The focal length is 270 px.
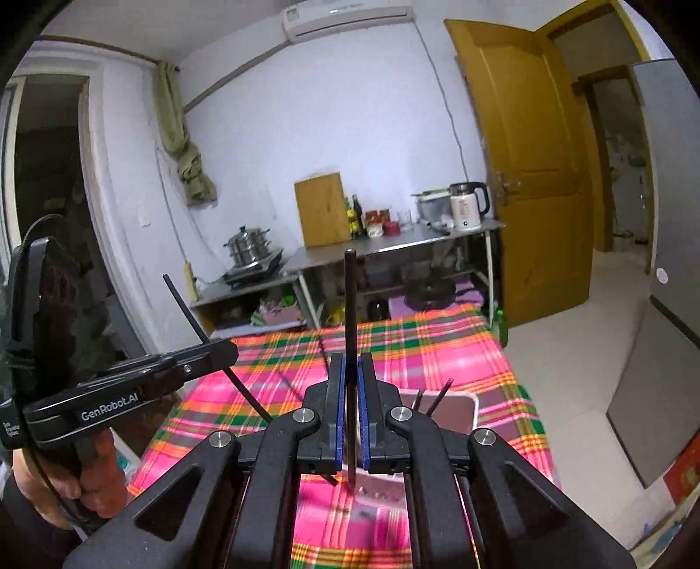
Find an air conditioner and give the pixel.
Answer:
[345, 15]

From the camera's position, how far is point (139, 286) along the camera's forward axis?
110.6 cm

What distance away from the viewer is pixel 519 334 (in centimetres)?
144.2

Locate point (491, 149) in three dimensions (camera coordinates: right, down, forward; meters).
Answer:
(0.759, -0.764, 1.125)

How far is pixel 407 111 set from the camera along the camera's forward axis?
1.378 meters

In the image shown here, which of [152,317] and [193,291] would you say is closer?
[152,317]

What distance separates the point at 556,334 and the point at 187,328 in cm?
227.4

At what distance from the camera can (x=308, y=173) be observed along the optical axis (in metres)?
1.589

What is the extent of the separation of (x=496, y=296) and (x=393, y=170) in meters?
1.011

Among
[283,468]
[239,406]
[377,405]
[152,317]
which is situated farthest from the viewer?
[152,317]

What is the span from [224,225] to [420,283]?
4.542ft

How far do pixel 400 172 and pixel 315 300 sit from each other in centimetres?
94.5

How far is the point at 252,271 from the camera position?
1.397 meters

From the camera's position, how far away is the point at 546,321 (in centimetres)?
145.1

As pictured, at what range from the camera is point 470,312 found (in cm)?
62.8

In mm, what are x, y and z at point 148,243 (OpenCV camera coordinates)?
(-1095, -277, 1170)

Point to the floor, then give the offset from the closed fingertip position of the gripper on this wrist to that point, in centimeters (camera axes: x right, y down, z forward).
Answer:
(568, 332), offset (140.5, 20.7, 114.3)

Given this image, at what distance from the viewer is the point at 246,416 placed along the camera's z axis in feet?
1.603

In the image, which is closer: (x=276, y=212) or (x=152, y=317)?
(x=152, y=317)
